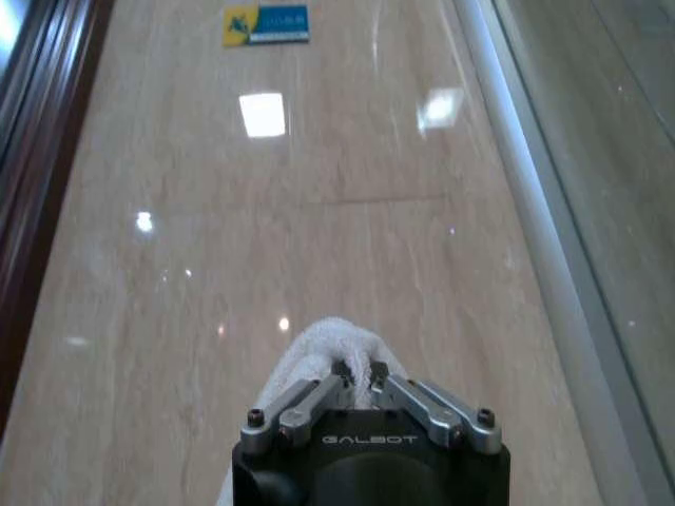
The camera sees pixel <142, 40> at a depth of 18.6 inches.
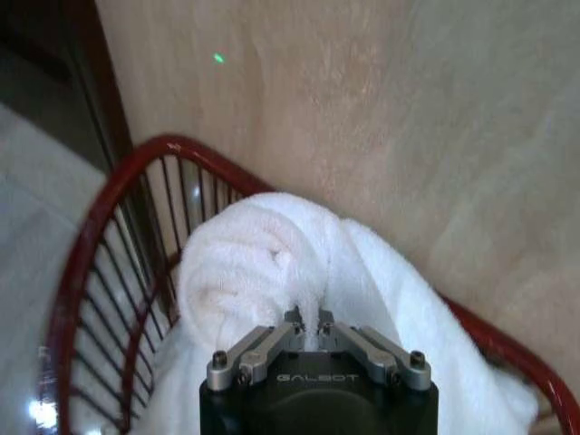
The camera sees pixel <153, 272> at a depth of 14.5 inches.
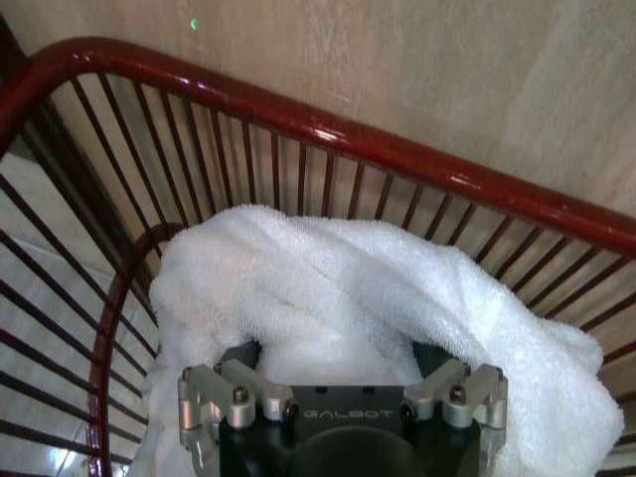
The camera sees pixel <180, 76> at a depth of 7.8 inches.
